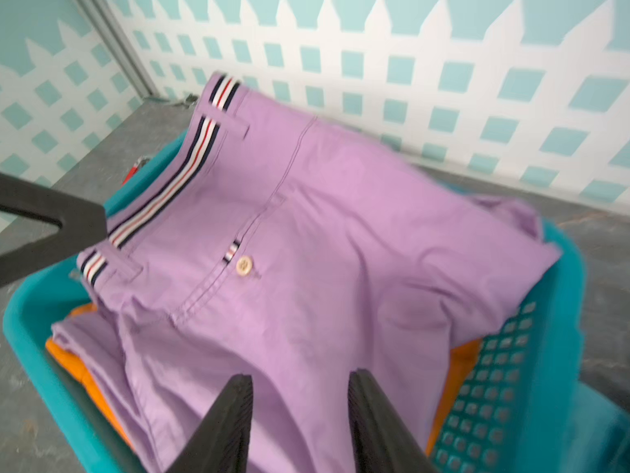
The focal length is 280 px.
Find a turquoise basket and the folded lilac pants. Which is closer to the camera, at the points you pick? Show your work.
Turquoise basket: at (529, 361), depth ~ 15.1 cm
Folded lilac pants: at (317, 255), depth ~ 21.1 cm
Comparison: 15.1 < 21.1
Closer to the camera: turquoise basket
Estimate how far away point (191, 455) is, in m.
0.061
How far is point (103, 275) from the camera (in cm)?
23.4
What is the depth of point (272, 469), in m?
0.141
